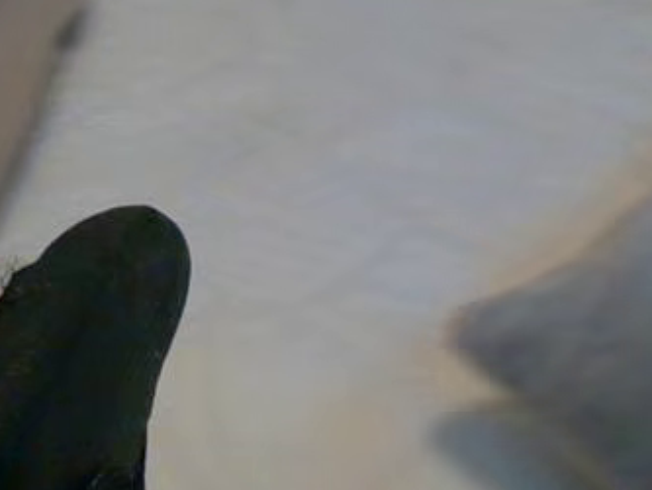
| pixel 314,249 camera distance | 41 centimeters. |
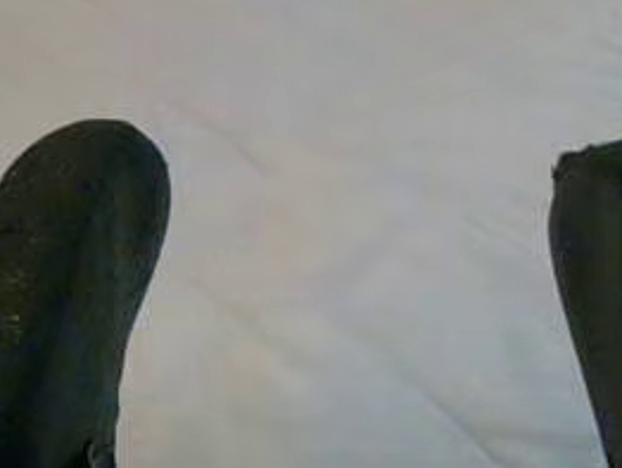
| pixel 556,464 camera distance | 39 centimeters. |
